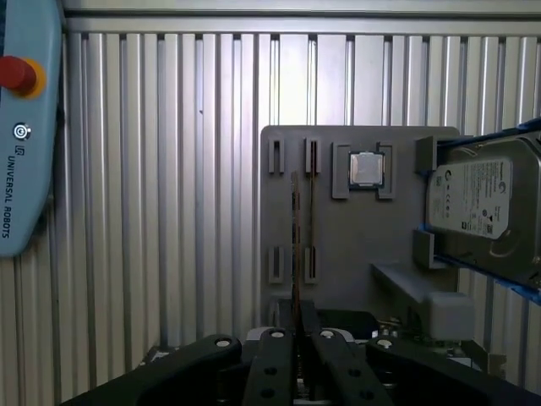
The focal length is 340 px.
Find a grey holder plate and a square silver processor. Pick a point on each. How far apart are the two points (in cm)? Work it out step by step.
Grey holder plate: pixel (355, 245), depth ≈ 34.8 cm
Square silver processor: pixel (365, 167), depth ≈ 33.2 cm
Difference across the image ≈ 7.9 cm
Depth difference = 34.8 - 33.2 = 1.6 cm
Distance = sqrt(difference across the image^2 + depth difference^2) = sqrt(7.9^2 + 1.6^2) = 8.1 cm
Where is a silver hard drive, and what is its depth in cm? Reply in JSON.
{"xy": [478, 204], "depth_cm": 26.0}
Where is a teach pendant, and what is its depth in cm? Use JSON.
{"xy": [25, 127], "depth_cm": 31.0}
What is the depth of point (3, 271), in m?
0.36
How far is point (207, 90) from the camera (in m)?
0.34
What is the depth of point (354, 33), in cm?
34.2
